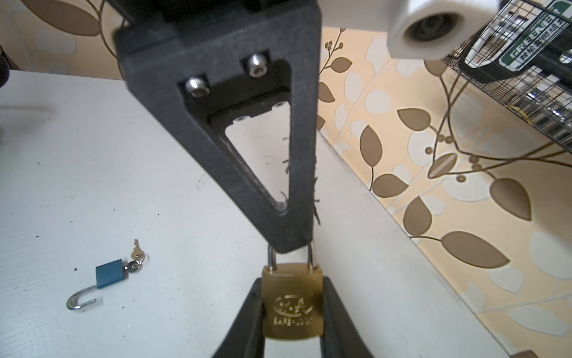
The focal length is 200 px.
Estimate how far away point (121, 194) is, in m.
0.317
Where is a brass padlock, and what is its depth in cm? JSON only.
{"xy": [293, 282], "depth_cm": 7.8}
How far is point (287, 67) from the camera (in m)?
0.067
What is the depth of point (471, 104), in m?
0.426
